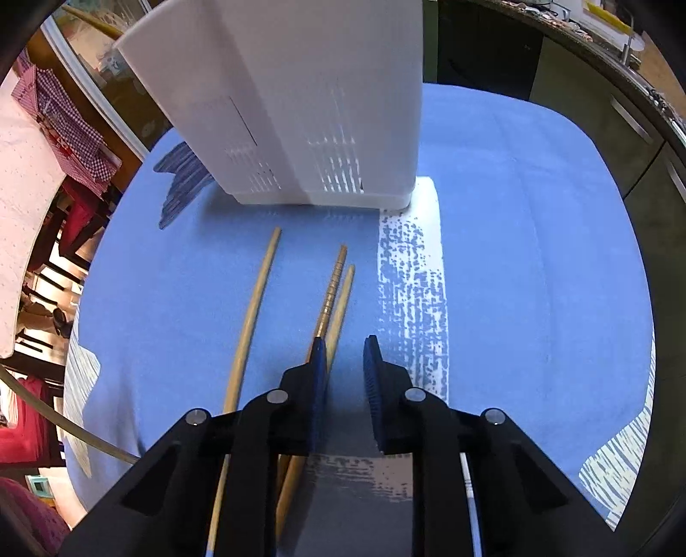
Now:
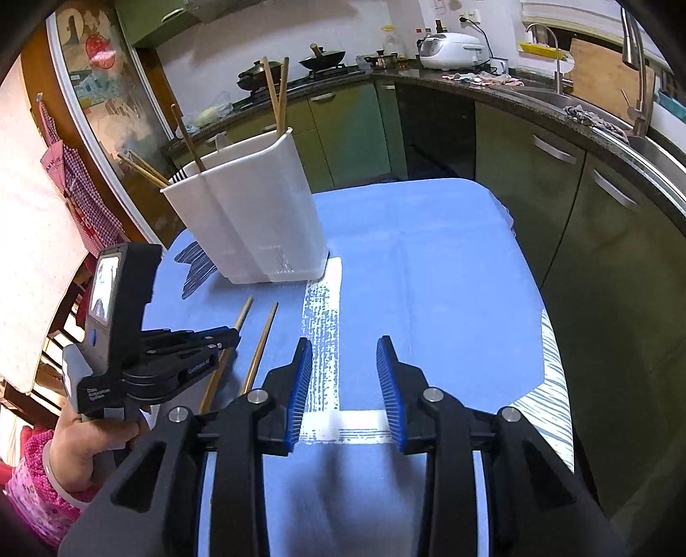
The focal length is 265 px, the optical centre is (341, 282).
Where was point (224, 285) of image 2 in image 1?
[226, 205]
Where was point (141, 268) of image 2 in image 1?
moved
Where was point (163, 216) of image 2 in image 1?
[152, 121]
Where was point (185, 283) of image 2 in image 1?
[165, 203]
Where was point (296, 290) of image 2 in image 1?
[361, 224]
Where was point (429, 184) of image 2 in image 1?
[527, 106]
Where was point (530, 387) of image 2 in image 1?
[633, 415]
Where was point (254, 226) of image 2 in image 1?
[309, 96]
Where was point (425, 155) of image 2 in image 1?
[465, 75]
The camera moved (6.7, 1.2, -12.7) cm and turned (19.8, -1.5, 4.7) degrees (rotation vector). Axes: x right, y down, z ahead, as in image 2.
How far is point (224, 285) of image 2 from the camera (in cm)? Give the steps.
In image 1: (226, 205)
Lens distortion: too large to triangulate
Depth by eye ≈ 33.4 cm
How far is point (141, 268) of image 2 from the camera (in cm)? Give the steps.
In image 1: it moved, so can't triangulate
Depth by eye ≈ 13.2 cm
